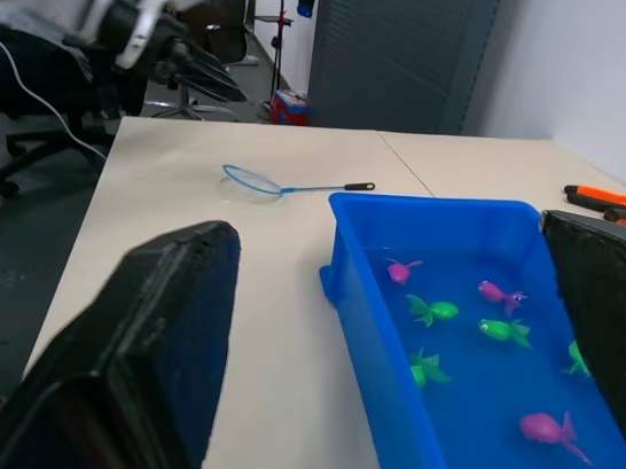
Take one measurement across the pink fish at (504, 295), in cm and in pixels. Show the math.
Actual span ≈ 3.2 cm
Edge pixels: (486, 281), (517, 305)
Apparent span = √((517 − 486)² + (305 − 281)²) = 39 px
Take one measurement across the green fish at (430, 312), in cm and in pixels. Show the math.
Actual span ≈ 3.3 cm
Edge pixels: (410, 308), (452, 317)
Apparent span = √((452 − 410)² + (317 − 308)²) = 43 px
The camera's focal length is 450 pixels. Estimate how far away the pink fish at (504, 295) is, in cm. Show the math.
Distance = focal length × actual span / apparent span = 450 × 3.2 / 39 = 36.9 cm
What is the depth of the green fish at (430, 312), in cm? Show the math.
Distance = focal length × actual span / apparent span = 450 × 3.3 / 43 = 34.5 cm
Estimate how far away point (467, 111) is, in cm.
111.0
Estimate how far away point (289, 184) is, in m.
0.53
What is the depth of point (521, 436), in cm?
27.3
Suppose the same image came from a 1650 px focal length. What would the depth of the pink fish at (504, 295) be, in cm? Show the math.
Distance = focal length × actual span / apparent span = 1650 × 3.2 / 39 = 135.4 cm
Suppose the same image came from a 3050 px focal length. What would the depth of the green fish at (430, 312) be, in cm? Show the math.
Distance = focal length × actual span / apparent span = 3050 × 3.3 / 43 = 234.1 cm
